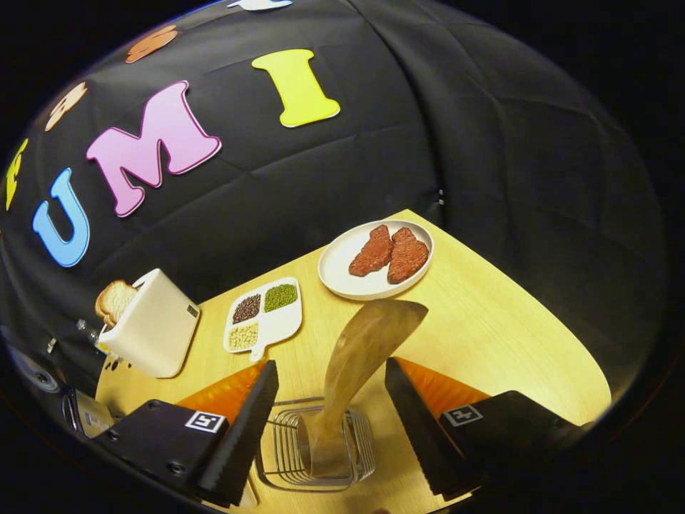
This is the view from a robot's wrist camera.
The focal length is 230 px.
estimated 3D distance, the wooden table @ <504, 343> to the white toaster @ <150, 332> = 0.541 m.
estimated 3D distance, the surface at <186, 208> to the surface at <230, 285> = 0.282 m.
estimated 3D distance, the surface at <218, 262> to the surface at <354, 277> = 0.404 m.
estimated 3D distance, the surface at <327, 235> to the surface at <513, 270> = 0.645 m.
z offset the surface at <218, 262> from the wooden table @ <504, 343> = 0.372 m.
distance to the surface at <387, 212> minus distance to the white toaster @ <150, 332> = 0.421 m.
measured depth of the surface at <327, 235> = 0.665 m.
